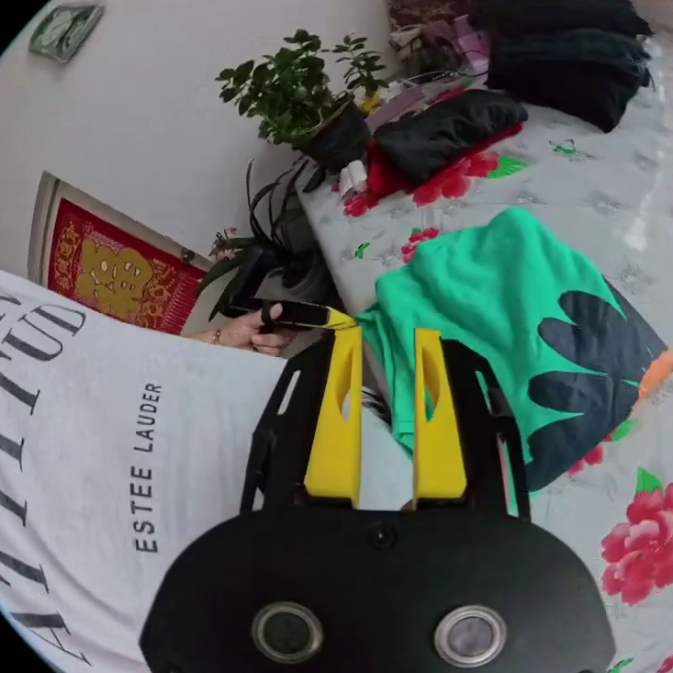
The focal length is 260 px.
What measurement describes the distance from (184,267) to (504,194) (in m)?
1.94

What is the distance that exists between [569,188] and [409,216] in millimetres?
266

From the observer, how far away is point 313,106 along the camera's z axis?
0.51m

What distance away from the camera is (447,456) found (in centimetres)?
6.2

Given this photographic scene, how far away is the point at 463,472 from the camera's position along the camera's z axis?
0.06 meters

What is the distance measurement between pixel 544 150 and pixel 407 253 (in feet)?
0.98

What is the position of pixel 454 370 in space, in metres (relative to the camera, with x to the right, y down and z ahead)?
(0.042, 0.012, 0.086)

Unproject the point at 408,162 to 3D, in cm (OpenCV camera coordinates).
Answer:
(12.3, -31.9, 40.0)

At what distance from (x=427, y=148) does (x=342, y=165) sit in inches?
12.53

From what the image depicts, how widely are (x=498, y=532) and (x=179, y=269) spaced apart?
205.5 cm

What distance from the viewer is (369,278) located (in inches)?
16.71

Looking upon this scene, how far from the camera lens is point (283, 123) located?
1.619ft

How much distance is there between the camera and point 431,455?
63 millimetres

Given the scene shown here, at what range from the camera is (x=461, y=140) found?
13.48 inches

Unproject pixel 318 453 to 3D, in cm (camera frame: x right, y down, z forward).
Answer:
(-0.6, 3.3, 6.9)

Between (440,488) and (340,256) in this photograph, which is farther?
(340,256)

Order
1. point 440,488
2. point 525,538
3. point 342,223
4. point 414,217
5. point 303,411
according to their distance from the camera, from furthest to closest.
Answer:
point 342,223
point 414,217
point 303,411
point 440,488
point 525,538

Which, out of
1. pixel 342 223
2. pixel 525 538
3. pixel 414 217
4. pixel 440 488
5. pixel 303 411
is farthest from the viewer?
pixel 342 223

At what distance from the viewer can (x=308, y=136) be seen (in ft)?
1.74

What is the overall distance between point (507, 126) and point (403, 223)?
0.27 meters

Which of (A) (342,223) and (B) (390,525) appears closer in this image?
(B) (390,525)

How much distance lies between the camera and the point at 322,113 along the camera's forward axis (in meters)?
0.51

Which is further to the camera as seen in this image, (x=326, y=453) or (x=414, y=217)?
(x=414, y=217)
